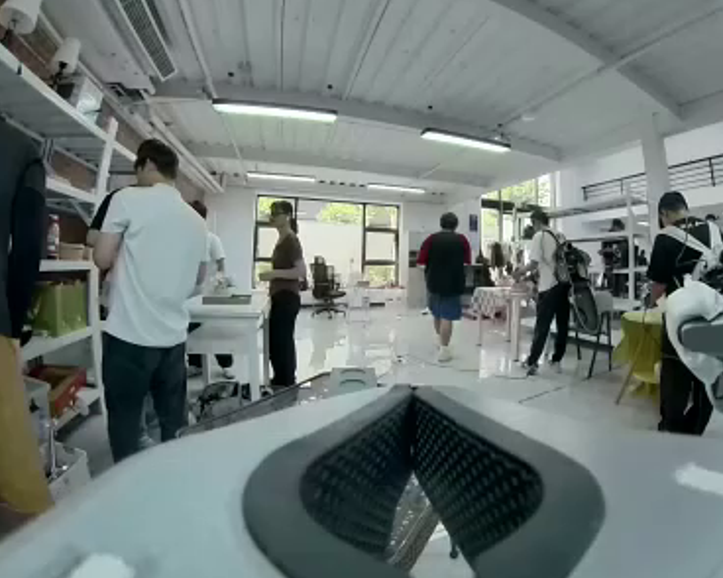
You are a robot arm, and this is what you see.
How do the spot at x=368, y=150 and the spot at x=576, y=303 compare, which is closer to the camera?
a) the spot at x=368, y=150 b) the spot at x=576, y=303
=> b) the spot at x=576, y=303
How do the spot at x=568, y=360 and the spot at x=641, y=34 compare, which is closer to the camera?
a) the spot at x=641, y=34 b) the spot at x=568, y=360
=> a) the spot at x=641, y=34
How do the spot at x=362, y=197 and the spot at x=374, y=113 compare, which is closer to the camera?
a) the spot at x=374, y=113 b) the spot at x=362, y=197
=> a) the spot at x=374, y=113
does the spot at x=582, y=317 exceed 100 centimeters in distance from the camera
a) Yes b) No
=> a) Yes
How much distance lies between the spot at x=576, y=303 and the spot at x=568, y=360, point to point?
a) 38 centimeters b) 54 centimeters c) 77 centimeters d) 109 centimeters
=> c) 77 centimeters
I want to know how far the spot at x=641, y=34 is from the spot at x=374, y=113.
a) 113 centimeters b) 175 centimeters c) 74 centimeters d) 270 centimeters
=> d) 270 centimeters
